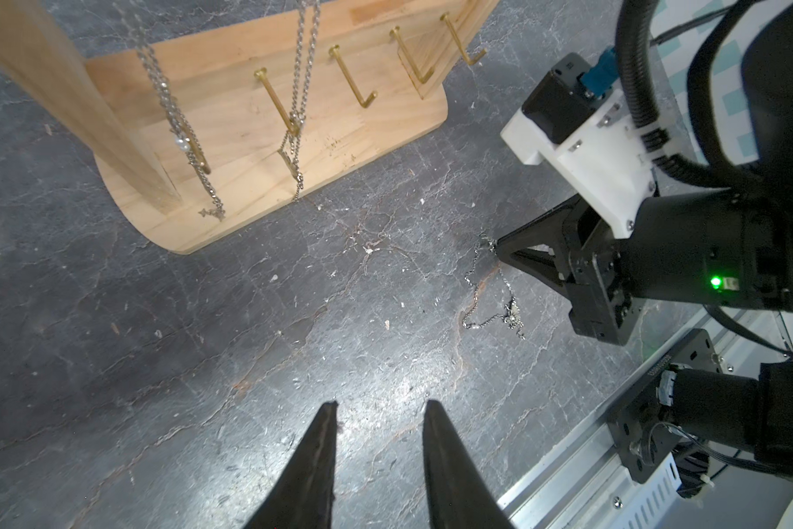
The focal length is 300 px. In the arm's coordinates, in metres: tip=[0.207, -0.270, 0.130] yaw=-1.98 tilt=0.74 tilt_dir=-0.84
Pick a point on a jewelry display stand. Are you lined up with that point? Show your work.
Jewelry display stand: pixel (97, 94)
Where the gripper would land if lowered vertically: (318, 368)
Error right in the image ≈ -0.092 m
Error up in the image ≈ 0.100 m
Image right, in the arm's axes = (cos(yaw), sin(yaw)) = (cos(-1.98), sin(-1.98)) = (-0.398, -0.917)
Image up, in the arm's axes = (-sin(yaw), cos(yaw)) = (0.917, -0.398)
Move = error right × image right + error up × image up = -0.092 × (-0.398, -0.917) + 0.100 × (0.917, -0.398) = (0.128, 0.045) m
New position = tip + move = (0.207, -0.270) + (0.128, 0.045) = (0.335, -0.225) m
Distance to move = √(0.128² + 0.045²) = 0.136 m
Lined up (within 0.02 m)? 0.136 ≥ 0.02, so no
